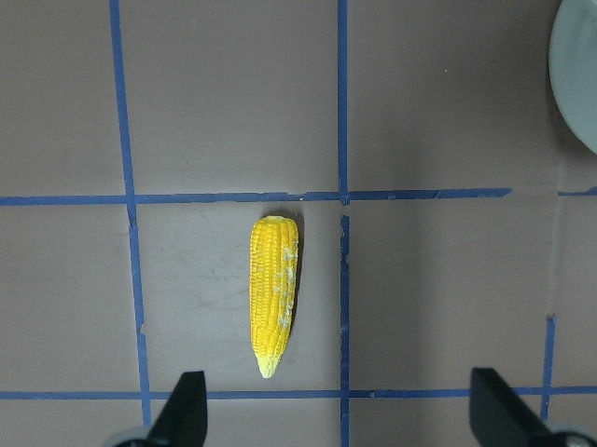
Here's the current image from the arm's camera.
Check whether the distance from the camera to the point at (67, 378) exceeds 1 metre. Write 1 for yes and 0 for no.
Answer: 0
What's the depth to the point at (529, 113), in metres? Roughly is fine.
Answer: About 0.46 metres
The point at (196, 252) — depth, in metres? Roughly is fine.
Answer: About 0.49 metres
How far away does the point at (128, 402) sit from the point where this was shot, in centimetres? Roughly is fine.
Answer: About 52 centimetres
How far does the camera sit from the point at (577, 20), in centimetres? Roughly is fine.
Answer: About 43 centimetres
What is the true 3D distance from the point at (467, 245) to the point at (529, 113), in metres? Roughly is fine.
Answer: About 0.16 metres
